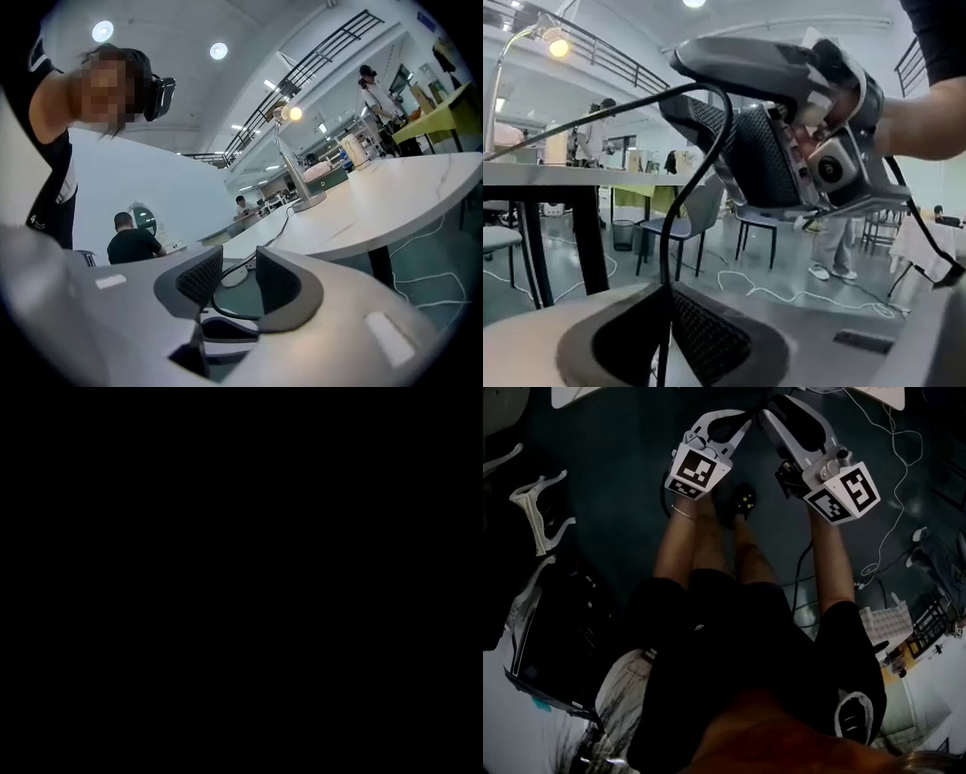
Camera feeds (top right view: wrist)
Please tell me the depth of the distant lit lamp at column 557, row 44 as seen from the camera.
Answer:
It's roughly 27.4 cm from the lens.
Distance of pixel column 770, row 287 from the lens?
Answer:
Close to 140.3 cm.
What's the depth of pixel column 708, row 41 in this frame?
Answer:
Looks like 8.6 cm.
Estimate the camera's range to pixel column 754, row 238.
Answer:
About 264.0 cm.
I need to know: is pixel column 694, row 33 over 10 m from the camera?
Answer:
no
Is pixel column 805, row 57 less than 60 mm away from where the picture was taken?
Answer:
no
